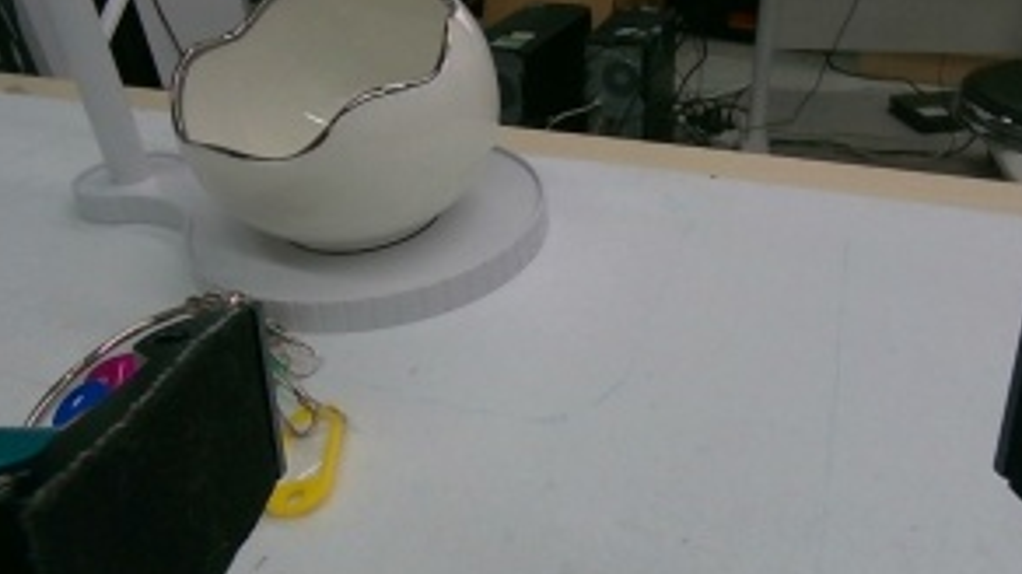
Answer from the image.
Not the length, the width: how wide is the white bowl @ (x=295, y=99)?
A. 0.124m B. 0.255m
A. 0.124m
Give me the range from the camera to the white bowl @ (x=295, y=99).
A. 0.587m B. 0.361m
B. 0.361m
